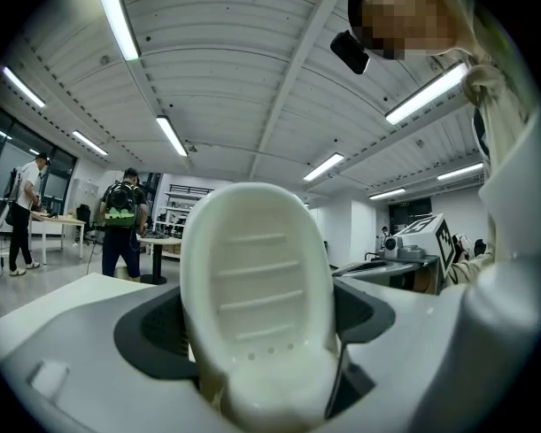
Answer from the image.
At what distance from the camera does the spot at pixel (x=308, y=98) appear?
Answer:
1.49 metres
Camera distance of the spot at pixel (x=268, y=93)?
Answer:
1.45 metres
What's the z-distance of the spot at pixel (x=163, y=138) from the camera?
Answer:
2.24 metres
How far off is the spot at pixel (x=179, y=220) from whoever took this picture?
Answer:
3.09 metres
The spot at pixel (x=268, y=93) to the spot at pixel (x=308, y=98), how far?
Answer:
0.56 metres
